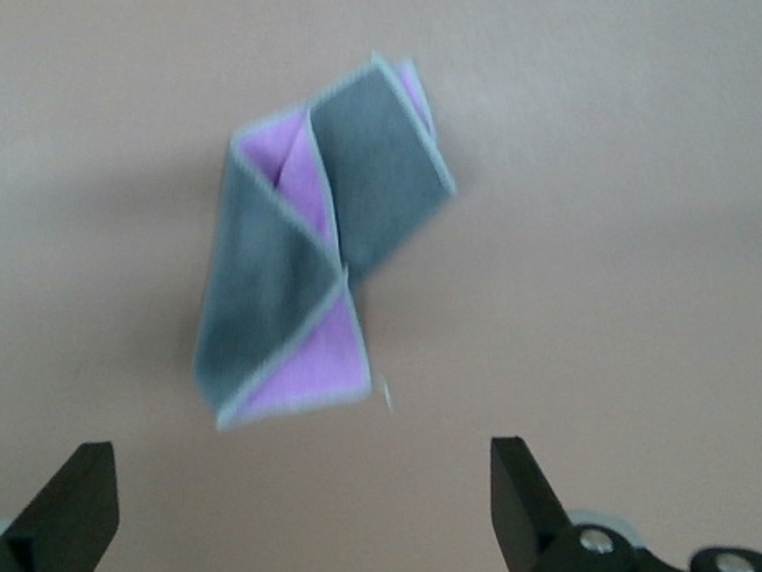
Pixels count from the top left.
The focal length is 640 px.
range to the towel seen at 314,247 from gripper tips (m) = 0.231
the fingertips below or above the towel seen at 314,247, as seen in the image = below
